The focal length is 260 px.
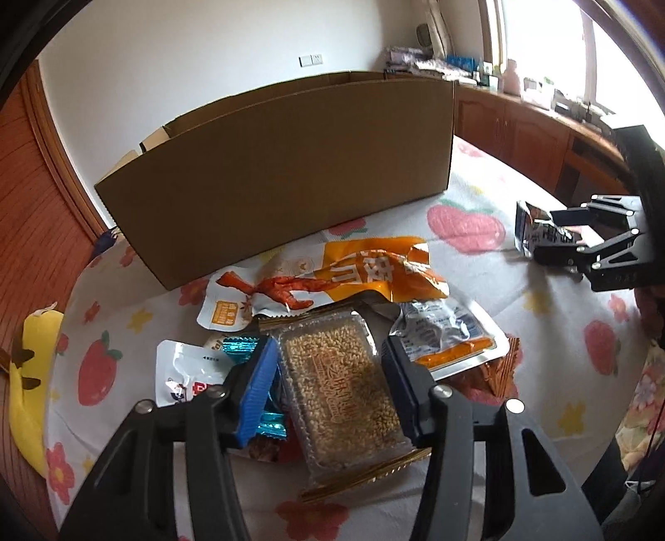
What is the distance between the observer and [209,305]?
0.158 meters

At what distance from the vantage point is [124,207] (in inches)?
5.34

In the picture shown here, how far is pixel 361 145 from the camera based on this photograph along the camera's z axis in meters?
0.176

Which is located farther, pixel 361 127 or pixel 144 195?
pixel 361 127

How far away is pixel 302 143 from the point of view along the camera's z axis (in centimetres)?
16.0

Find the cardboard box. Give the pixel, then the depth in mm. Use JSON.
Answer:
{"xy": [283, 179], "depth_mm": 175}

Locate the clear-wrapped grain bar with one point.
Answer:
(339,393)

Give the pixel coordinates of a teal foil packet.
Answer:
(249,354)

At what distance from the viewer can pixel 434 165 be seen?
21.4 cm

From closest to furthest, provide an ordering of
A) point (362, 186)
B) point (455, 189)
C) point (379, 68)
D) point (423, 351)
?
point (423, 351), point (362, 186), point (455, 189), point (379, 68)

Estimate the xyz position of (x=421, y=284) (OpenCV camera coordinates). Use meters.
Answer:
(0.055, 0.005, 0.146)

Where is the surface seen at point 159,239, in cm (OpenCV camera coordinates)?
(-13.4, -2.8, 16.7)

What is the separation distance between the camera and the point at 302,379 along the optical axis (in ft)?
0.370

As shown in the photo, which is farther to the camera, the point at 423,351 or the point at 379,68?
the point at 379,68

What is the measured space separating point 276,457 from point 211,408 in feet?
0.211

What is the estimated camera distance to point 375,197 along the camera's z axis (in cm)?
21.9

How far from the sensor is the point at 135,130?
115.9 centimetres

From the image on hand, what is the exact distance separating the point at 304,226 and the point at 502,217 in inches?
7.61

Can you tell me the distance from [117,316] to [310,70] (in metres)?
1.938
